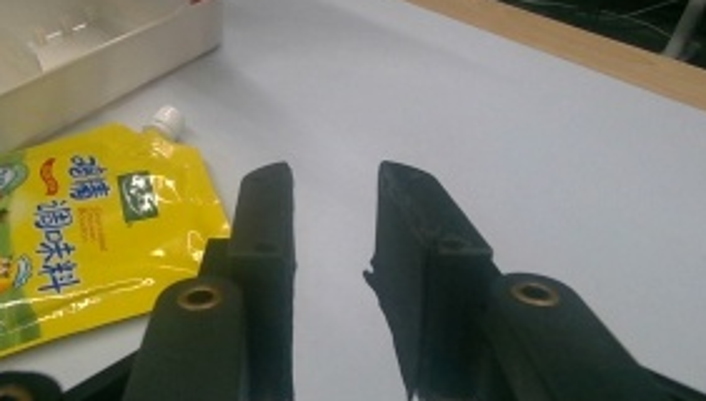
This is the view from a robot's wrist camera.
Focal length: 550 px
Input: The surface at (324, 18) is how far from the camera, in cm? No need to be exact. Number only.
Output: 48
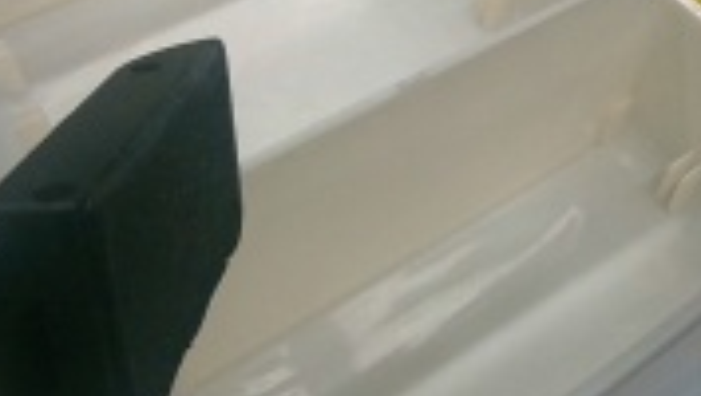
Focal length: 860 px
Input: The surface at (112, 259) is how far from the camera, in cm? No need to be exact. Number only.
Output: 8
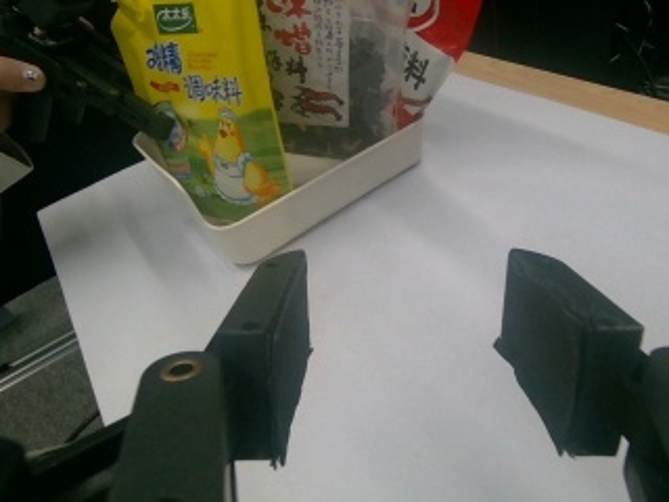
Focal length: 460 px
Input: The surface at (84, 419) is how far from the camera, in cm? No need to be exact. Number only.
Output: 118
